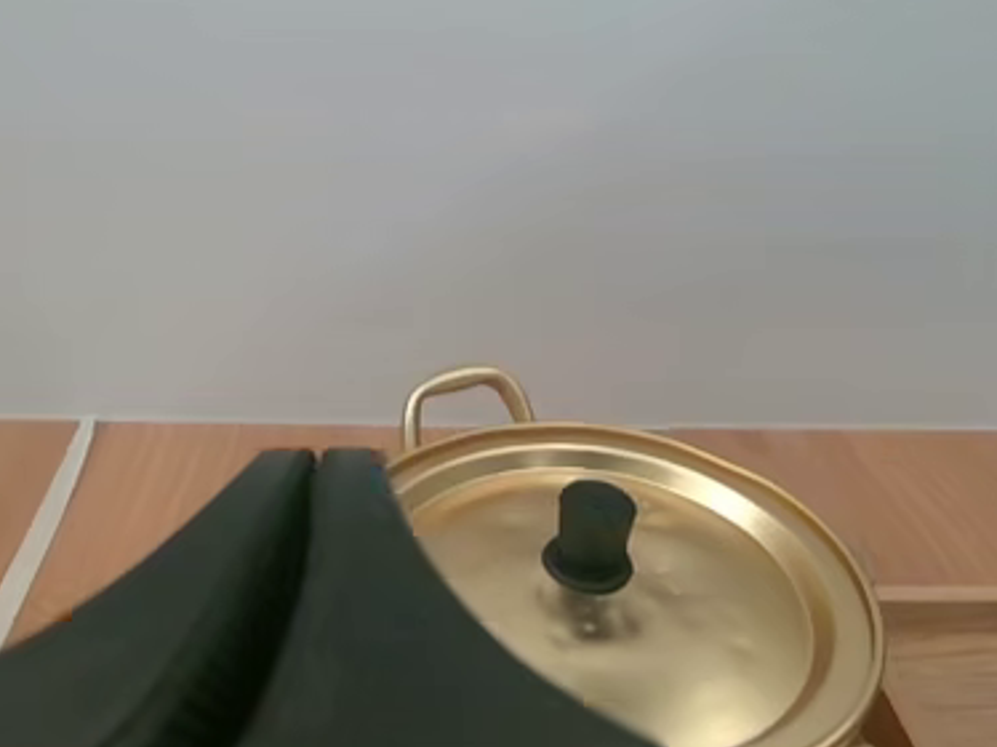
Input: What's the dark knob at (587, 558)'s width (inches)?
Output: Approx. 0.8 inches.
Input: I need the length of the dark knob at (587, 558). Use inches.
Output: Approx. 1.3 inches.
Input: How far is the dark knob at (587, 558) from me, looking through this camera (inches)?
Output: Approx. 12.1 inches.
